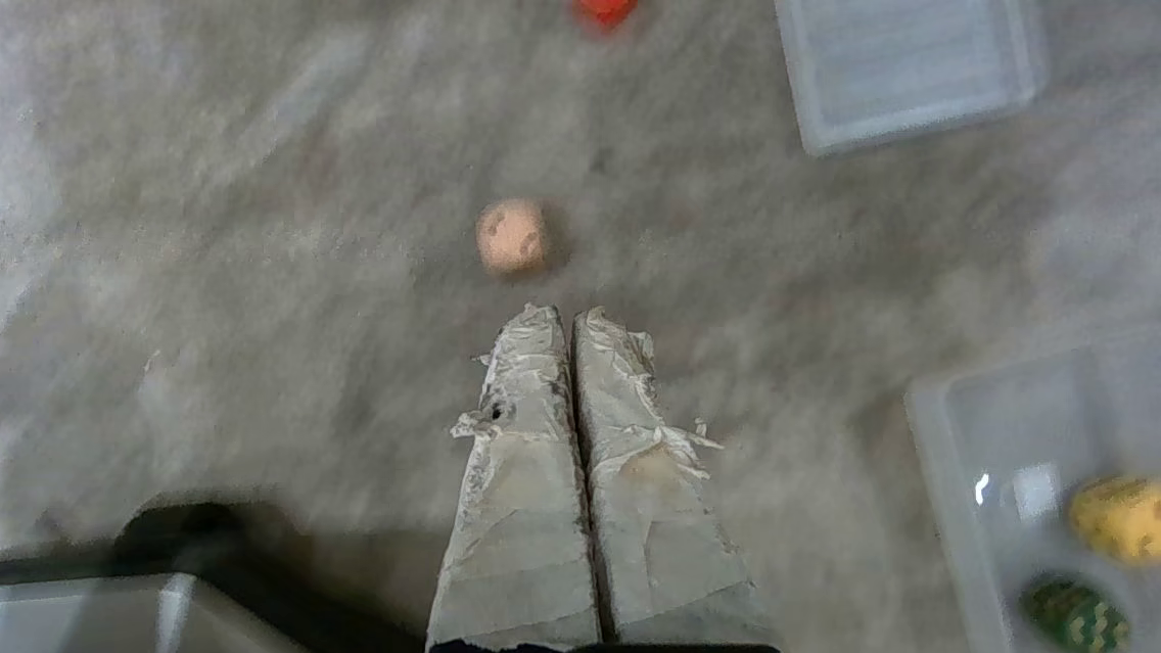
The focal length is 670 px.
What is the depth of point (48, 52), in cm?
62.2
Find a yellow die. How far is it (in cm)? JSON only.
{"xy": [1117, 502], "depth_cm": 51.4}
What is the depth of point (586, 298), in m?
0.587
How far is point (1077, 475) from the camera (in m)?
0.565
